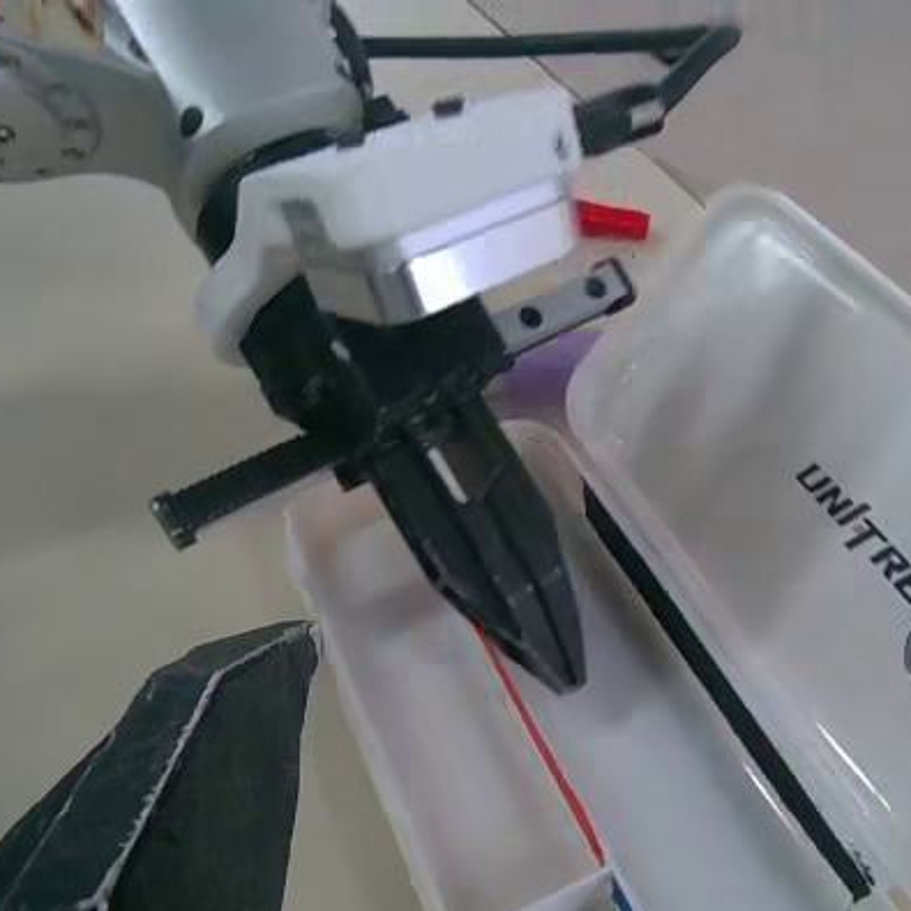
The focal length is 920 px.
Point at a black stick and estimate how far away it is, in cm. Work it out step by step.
Position in the image: (727, 695)
Edge pixels: (584, 499), (866, 896)
Size in pixels = √((866 − 584)² + (896 − 499)²) = 487 px
Real size ≈ 12.8 cm
Depth = focal length × real size ÷ size in pixels = 920 × 12.8 ÷ 487 = 24.2 cm
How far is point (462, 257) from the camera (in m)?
0.147
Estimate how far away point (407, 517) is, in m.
0.208
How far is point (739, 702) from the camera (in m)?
0.230
